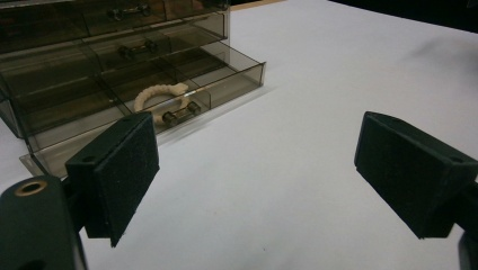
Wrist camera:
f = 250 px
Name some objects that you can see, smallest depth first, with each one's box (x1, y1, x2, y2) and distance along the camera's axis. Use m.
- transparent plastic drawer organizer: [0, 0, 265, 177], 0.207 m
- beige rope ring: [134, 83, 189, 125], 0.268 m

